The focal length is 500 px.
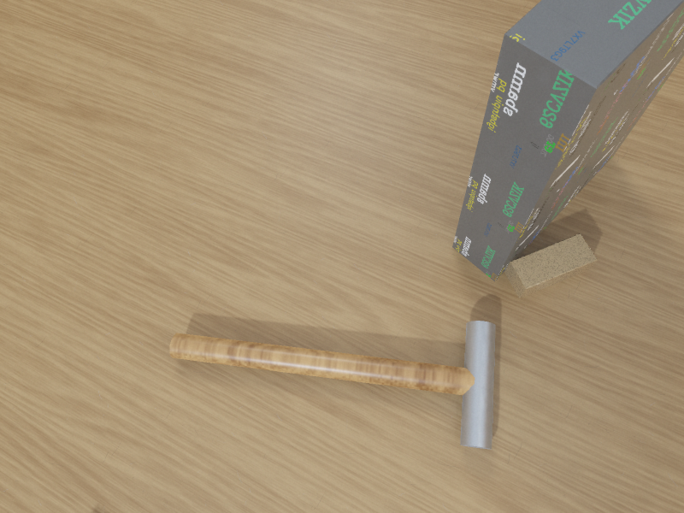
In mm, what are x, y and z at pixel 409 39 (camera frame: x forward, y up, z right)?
(636, 275, 86)

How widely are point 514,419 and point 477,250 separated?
0.158m

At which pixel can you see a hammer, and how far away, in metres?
(372, 370), 0.460 metres

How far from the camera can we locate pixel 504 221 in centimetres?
40.4

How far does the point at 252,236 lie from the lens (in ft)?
1.818

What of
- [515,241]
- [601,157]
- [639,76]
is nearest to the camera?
[639,76]

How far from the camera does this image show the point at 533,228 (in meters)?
0.446

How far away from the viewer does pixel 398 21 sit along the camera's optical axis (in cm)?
64.9

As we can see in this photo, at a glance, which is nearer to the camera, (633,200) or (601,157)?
(601,157)

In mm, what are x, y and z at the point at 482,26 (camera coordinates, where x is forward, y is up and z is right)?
(631, 289, 177)

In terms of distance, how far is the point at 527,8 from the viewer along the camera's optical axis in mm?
635

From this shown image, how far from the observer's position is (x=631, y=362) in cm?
46.3

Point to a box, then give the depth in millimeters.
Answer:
(560, 114), 273 millimeters

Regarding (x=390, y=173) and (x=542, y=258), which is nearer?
(x=542, y=258)

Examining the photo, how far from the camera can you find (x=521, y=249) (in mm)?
482

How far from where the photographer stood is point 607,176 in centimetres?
53.6

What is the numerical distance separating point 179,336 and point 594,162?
423 millimetres

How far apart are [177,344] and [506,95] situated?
0.370m

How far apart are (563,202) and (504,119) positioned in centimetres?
20.1
